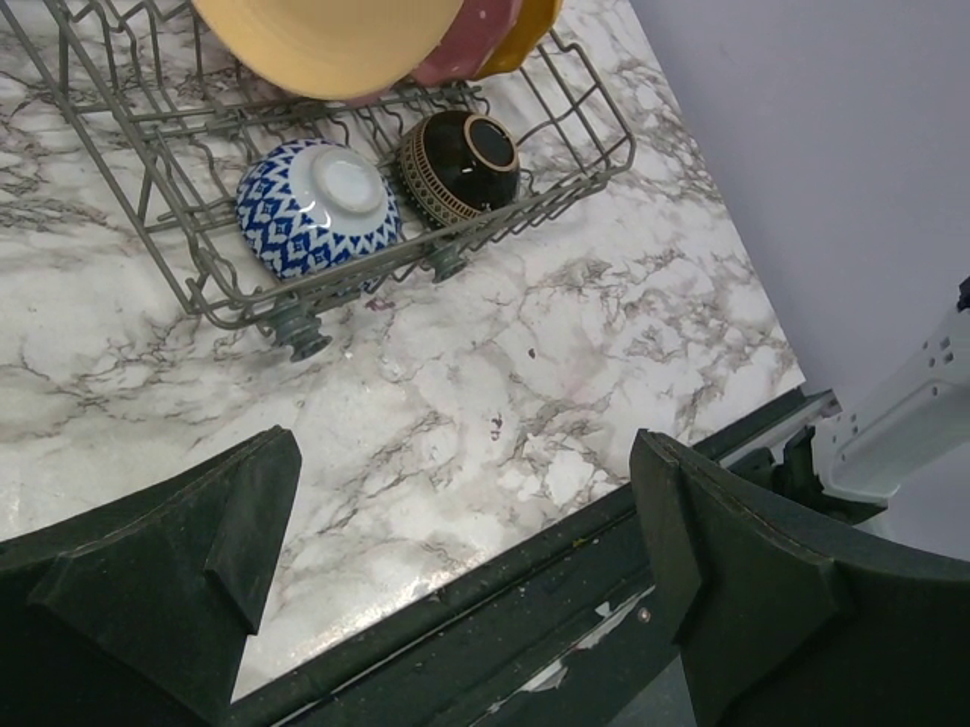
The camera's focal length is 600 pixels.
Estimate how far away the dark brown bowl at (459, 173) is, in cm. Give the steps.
True size ≈ 9.6 cm
Edge pixels: (404, 184), (512, 144)
Size in the image = sqrt((512 - 404)^2 + (184 - 144)^2) = 115 px
Depth = focal length * true size / size in the image = 600 * 9.6 / 115 = 50.1 cm
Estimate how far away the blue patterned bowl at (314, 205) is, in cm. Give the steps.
True size ≈ 10.1 cm
Edge pixels: (241, 228), (384, 178)
Size in the image = sqrt((384 - 241)^2 + (228 - 178)^2) = 151 px
Depth = focal length * true size / size in the image = 600 * 10.1 / 151 = 40.1 cm
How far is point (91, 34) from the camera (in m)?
0.40
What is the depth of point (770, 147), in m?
0.80
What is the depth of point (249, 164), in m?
0.43
